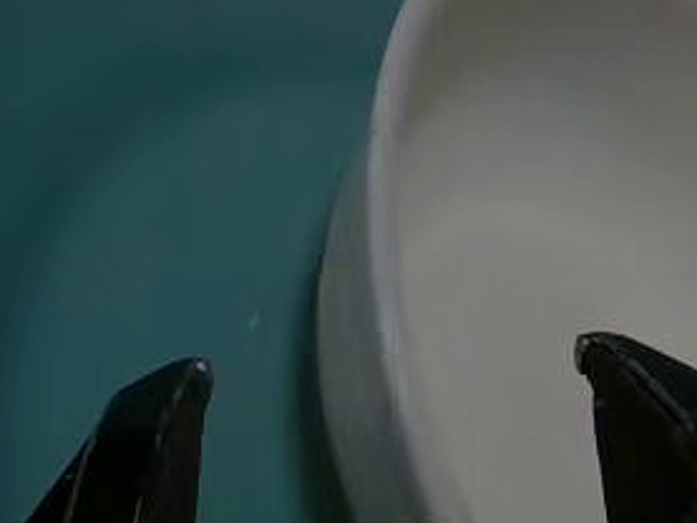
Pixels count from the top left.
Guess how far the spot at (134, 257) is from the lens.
Approx. 172 millimetres
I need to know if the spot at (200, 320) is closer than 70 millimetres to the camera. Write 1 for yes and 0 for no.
0
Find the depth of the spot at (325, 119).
Approx. 204 millimetres
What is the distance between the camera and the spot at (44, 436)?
Approx. 154 millimetres
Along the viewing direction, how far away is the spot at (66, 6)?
Approx. 166 millimetres
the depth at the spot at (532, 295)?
Approx. 208 millimetres
